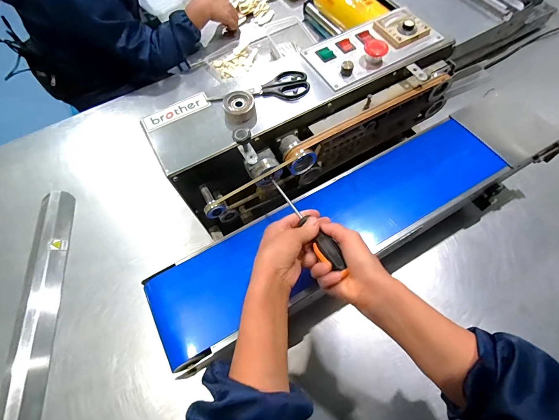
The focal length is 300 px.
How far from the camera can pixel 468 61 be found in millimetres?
805

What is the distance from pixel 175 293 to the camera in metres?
0.449

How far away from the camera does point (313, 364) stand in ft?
1.780

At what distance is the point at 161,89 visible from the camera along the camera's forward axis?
0.874 m

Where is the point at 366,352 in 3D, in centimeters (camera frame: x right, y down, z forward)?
(16.2, 26.3, 54.6)

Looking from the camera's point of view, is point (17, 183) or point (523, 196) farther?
point (17, 183)

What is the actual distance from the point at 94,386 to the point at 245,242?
39.2 centimetres

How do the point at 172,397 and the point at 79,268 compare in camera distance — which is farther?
the point at 79,268

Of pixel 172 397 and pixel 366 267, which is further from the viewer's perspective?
pixel 172 397

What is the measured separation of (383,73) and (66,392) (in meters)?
0.796

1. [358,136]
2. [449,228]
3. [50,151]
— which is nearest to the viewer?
[358,136]

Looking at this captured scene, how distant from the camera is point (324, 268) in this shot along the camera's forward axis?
0.373 m

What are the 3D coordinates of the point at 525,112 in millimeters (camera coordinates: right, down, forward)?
(502, -199, 592)

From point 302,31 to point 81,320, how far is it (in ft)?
3.064

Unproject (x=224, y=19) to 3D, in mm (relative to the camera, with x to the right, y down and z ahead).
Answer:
(-163, -564, 879)

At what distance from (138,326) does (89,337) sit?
3.58 inches

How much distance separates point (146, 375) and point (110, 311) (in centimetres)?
15.6

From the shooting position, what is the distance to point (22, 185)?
0.743 metres

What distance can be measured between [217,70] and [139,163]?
1.155 ft

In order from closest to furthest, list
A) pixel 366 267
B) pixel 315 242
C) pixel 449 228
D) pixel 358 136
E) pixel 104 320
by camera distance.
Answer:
1. pixel 366 267
2. pixel 315 242
3. pixel 358 136
4. pixel 104 320
5. pixel 449 228

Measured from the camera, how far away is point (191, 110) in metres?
0.477

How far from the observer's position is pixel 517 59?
32.86 inches

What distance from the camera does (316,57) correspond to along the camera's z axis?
0.511m
